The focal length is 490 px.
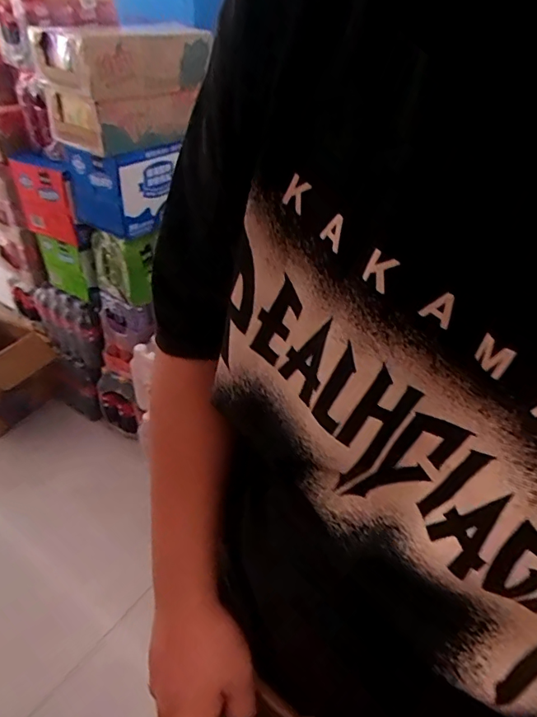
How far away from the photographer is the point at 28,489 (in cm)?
165.7

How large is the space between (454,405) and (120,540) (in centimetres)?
179.8

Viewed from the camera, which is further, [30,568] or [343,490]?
[30,568]

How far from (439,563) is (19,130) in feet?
4.716

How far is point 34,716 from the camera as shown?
3.331 ft

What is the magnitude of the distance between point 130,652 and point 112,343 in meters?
0.817

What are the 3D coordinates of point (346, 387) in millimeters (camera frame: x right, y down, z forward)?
(39, 15, 246)

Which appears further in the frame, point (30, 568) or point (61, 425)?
point (61, 425)

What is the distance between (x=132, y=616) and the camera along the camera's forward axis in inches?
47.40

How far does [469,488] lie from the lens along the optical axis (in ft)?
0.733

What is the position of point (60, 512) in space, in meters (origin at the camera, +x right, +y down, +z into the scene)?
(-0.728, 0.538, 1.710)

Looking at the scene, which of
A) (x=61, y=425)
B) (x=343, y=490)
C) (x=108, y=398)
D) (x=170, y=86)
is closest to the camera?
(x=343, y=490)

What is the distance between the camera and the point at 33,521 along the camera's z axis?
1639mm

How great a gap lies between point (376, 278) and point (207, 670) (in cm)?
31.0

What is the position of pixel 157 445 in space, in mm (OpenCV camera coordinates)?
(-88, 69, 388)

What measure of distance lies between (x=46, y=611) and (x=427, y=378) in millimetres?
1738

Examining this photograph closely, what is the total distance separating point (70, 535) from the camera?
170.3 cm

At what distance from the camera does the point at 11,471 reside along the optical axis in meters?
1.623

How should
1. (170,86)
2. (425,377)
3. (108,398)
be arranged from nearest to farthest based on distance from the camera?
(425,377) < (170,86) < (108,398)

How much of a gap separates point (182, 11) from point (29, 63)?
475 millimetres

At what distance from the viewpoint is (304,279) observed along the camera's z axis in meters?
0.254

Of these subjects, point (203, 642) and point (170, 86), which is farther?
point (170, 86)

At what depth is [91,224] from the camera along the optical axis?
1.263 metres
